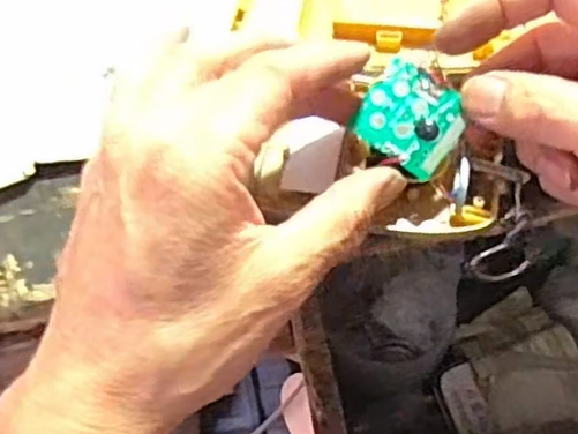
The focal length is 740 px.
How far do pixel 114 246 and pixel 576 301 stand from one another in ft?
1.015

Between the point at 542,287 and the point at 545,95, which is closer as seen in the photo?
the point at 545,95

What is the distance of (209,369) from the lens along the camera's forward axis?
0.229 meters

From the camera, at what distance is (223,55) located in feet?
0.902

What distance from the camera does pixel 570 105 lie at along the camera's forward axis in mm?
235

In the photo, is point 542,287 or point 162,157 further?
point 542,287

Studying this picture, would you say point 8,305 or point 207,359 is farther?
point 8,305

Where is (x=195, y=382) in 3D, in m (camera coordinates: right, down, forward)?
(-0.028, 0.050, 0.228)

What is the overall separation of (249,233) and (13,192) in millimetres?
120

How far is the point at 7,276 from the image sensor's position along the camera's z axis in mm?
288

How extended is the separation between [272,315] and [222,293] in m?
0.020

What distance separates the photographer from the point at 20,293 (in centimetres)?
28.4

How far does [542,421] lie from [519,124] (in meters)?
0.222

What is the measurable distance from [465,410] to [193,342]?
23.7 centimetres

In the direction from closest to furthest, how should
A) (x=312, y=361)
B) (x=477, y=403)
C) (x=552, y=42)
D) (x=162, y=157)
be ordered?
1. (x=162, y=157)
2. (x=552, y=42)
3. (x=312, y=361)
4. (x=477, y=403)

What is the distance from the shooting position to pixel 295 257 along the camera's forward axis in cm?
23.8

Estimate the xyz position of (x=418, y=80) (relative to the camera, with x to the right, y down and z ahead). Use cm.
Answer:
(4.9, -5.1, 27.7)

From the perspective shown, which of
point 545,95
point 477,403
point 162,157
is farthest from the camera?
point 477,403

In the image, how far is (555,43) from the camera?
0.274 m

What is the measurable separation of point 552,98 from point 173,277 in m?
0.135

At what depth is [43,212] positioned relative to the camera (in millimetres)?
302

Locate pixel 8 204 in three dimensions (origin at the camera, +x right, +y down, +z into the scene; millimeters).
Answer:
(-110, -5, 301)

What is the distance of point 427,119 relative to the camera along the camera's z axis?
274 millimetres
